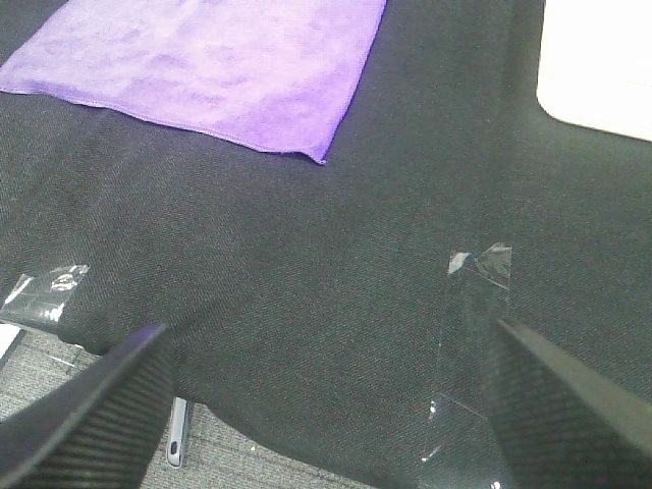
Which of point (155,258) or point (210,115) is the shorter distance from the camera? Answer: point (155,258)
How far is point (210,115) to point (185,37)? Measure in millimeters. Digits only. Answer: 116
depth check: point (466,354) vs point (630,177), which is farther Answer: point (630,177)
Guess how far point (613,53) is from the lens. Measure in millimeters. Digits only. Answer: 527
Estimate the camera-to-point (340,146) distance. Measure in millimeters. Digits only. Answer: 447
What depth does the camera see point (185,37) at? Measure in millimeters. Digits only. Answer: 522
